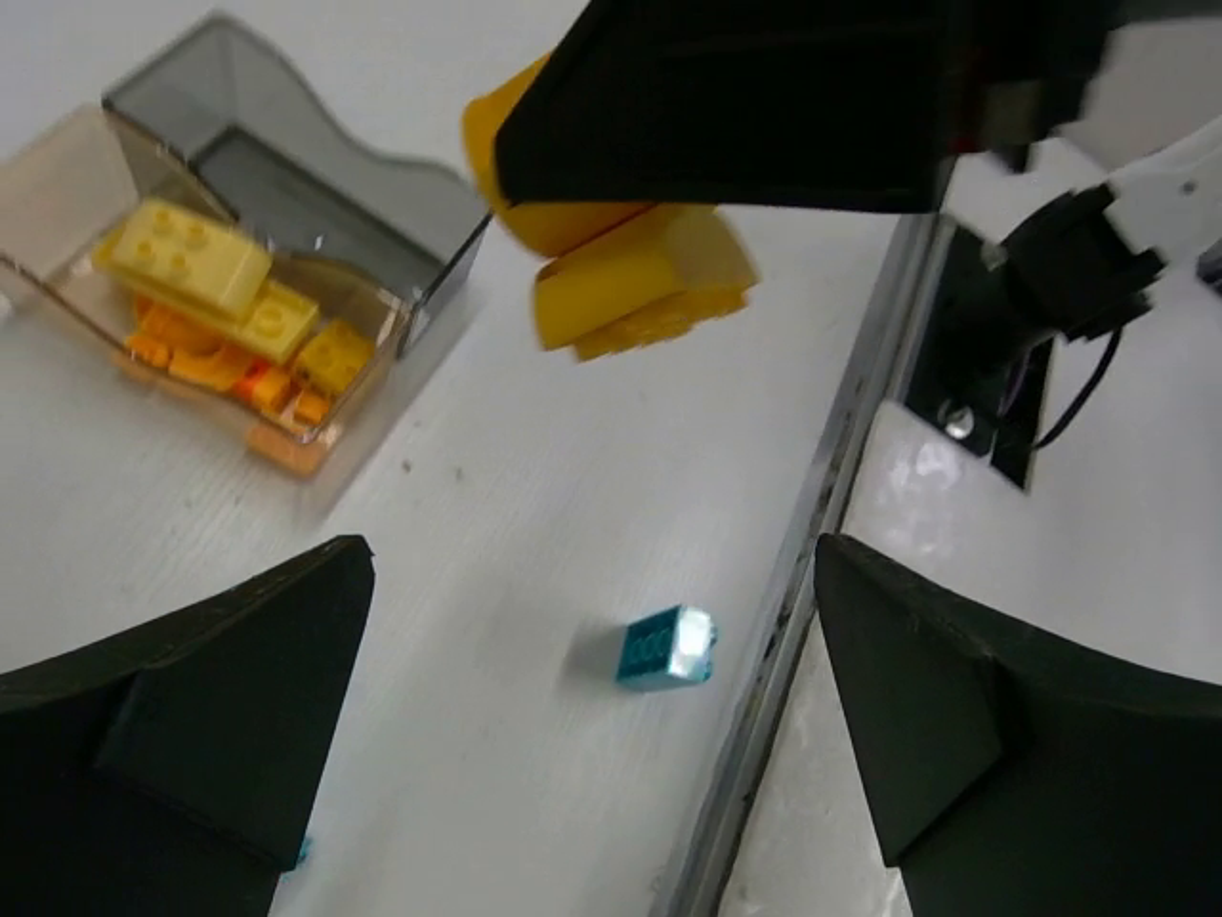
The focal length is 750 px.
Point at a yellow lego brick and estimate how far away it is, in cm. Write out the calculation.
Location: (337, 354)
Edge pixels: (311, 385), (354, 330)
Span in the image = √((354 − 311)² + (385 − 330)²) = 70 px
Actual span ≈ 3.4 cm
Depth = focal length × actual span / span in the image = 750 × 3.4 / 70 = 36.4 cm
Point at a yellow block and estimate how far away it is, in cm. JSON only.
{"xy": [548, 230], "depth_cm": 15.3}
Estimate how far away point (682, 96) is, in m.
0.124
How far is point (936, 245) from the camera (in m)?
0.576
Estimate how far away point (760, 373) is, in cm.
48.2
